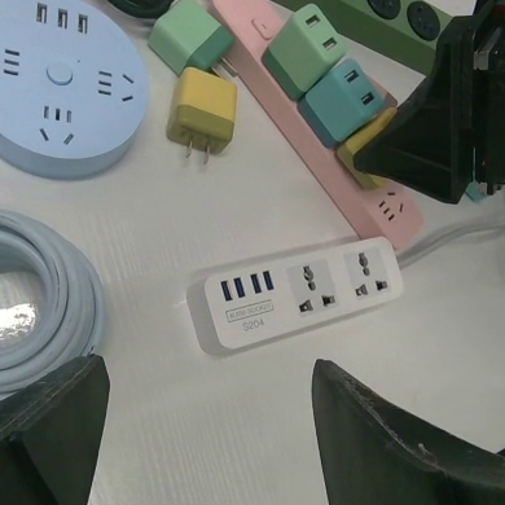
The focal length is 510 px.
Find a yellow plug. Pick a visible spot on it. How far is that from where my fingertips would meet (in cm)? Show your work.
Where the fingertips would meet: at (207, 365), depth: about 15.0 cm
Yellow plug: at (205, 105), depth: about 33.5 cm
Ahead = object depth - fingertip depth = 33.5 - 15.0 = 18.5 cm
Right of the fingertips: about -0.7 cm
Down from the fingertips: about -15.2 cm
Distance = sqrt(ahead^2 + right^2 + down^2) = sqrt(18.5^2 + (-0.7)^2 + (-15.2)^2) = 24.0 cm
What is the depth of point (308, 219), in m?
0.387
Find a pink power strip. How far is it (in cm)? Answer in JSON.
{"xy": [386, 211], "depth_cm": 38.7}
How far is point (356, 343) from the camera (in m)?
0.389
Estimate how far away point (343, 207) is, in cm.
39.3
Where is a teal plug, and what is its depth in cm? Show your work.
Pixel: (308, 47)
Opposite edges: (275, 78), (329, 23)
Span in pixels = sqrt((329 - 275)^2 + (78 - 23)^2) = 77 px
Real span: about 4.9 cm
Depth = focal length * real span / span in pixels = 510 * 4.9 / 77 = 32.5 cm
